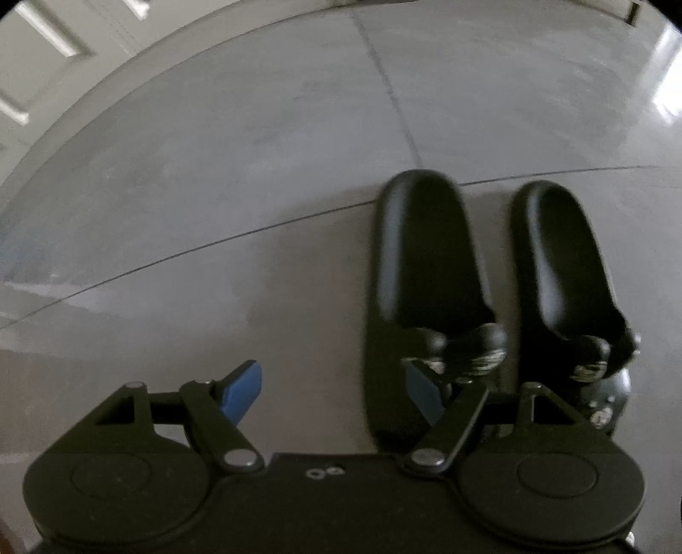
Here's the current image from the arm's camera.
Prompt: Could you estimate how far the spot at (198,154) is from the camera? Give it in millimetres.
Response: 377 mm.

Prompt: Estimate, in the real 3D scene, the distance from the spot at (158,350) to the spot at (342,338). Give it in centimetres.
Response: 22.1 cm.

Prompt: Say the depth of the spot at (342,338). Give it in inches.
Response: 11.5 in.

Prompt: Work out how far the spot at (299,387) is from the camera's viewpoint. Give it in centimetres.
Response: 29.0 cm.

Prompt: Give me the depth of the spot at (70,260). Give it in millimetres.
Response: 404 mm.

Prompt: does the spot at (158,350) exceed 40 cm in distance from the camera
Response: No.

